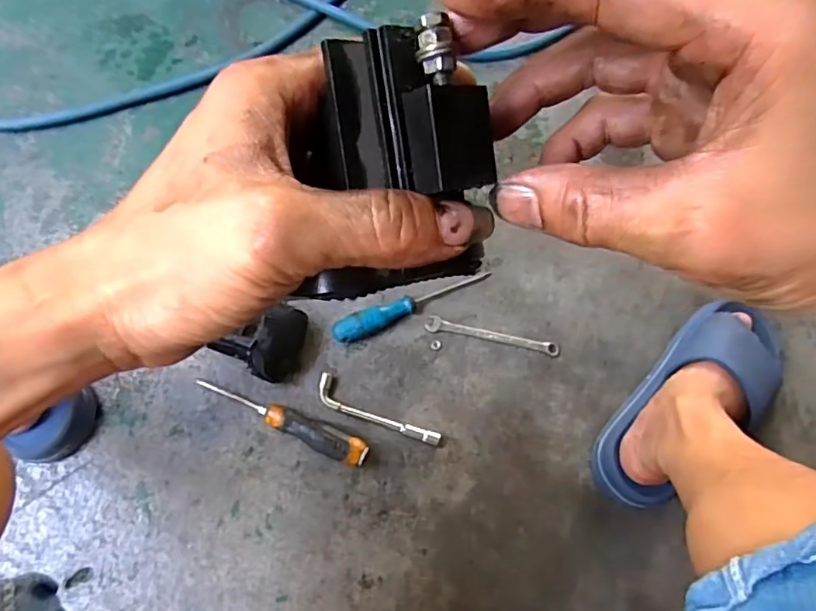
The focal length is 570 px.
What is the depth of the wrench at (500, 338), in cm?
66.6
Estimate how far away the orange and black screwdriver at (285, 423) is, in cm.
61.3
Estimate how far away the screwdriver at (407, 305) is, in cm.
66.8
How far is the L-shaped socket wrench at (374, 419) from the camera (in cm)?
62.5
